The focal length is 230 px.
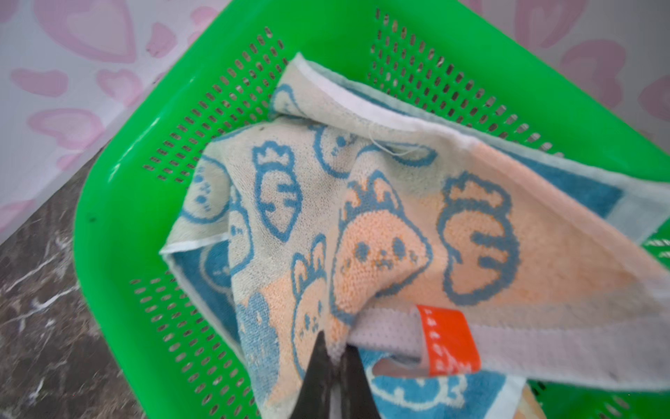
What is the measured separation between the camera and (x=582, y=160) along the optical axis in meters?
0.12

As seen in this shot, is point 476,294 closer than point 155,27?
Yes

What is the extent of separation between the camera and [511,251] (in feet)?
0.38

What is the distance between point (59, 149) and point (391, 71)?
1.323ft

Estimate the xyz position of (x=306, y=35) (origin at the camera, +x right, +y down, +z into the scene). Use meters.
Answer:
(-0.019, -0.116, 0.166)

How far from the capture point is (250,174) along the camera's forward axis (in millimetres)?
156

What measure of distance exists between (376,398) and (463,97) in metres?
0.18

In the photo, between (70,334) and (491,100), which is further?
(70,334)

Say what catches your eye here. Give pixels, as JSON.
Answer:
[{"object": "orange tag", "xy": [447, 339]}, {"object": "blue-and-orange rabbit towel", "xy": [399, 236]}]

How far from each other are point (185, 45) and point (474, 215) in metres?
0.36

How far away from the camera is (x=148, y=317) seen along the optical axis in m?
0.15

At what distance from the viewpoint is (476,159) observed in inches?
4.53

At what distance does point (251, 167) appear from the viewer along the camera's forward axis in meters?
0.16

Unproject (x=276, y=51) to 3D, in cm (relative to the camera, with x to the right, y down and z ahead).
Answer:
(-4.1, -10.6, 16.7)

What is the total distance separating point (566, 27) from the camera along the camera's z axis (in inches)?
7.69

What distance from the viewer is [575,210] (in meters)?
0.10

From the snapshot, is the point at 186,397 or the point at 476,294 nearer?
the point at 476,294

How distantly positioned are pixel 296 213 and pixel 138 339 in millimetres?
121
